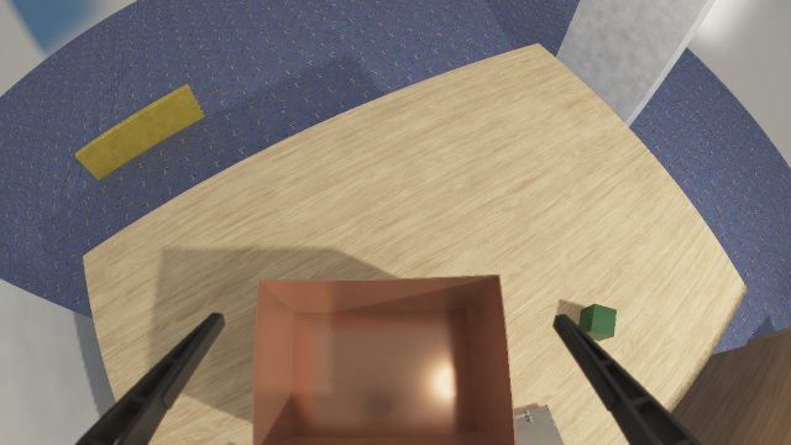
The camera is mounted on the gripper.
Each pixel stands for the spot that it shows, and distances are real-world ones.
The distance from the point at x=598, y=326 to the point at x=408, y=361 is 31.8 cm.
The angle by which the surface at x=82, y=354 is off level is 90°.
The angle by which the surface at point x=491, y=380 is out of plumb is 0°.
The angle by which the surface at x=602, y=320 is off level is 0°.
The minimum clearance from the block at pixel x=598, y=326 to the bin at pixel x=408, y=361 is 19.7 cm.
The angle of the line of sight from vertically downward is 26°.
